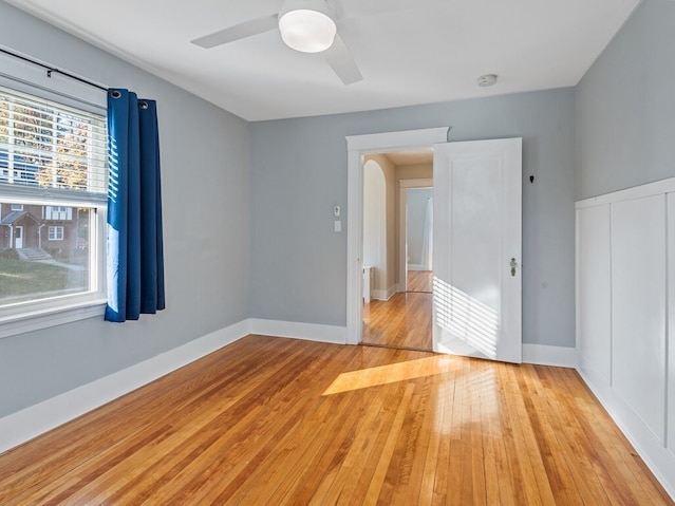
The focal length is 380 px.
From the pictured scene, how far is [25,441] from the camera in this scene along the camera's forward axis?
2.20 meters

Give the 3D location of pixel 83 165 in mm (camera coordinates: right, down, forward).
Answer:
(-1731, -599, 2564)

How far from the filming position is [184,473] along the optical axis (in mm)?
1918

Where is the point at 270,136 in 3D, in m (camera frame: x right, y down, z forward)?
(-0.78, -1.36, 4.41)

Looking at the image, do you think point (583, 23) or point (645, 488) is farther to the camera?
point (583, 23)

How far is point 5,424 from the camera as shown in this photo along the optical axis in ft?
6.96

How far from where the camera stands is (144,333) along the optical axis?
10.0 feet

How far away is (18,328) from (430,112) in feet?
12.2

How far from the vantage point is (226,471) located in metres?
1.94

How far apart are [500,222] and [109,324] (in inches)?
133

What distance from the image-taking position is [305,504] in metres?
1.70

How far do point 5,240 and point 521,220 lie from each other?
3830 millimetres

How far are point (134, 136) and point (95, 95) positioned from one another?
0.34 meters

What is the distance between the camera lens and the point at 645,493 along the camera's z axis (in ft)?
5.82

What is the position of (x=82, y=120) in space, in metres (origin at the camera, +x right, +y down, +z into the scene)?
(-1.74, -0.90, 2.57)

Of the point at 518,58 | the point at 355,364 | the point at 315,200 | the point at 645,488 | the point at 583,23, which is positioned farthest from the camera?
the point at 315,200

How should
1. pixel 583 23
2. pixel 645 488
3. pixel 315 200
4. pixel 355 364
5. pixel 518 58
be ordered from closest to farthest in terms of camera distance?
pixel 645 488, pixel 583 23, pixel 518 58, pixel 355 364, pixel 315 200

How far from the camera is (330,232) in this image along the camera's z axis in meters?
4.20

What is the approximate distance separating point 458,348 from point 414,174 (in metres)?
4.32

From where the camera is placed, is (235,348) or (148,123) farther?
(235,348)

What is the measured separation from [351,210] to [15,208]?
2775 millimetres

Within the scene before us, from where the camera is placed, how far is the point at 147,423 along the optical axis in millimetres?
2424

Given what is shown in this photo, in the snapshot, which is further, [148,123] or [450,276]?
[450,276]
